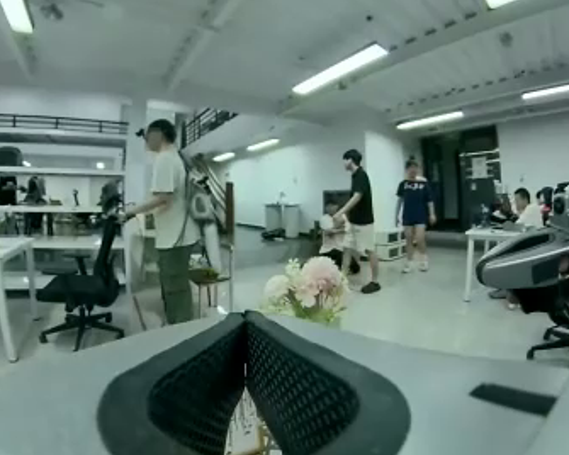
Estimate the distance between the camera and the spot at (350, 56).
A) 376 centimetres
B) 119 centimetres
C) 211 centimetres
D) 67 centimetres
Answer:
C
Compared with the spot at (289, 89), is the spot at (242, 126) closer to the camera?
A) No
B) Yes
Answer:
A
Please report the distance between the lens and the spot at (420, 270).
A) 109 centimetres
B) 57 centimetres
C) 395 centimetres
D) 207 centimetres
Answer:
C
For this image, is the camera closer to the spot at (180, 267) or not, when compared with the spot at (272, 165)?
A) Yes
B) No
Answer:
A
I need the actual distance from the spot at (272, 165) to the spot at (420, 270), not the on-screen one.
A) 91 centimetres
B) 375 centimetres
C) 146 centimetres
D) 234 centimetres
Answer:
B
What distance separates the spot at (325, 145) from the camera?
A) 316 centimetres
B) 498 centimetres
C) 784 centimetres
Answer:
B
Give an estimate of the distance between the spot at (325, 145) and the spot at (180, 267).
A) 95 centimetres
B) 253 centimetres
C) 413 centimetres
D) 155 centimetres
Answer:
C
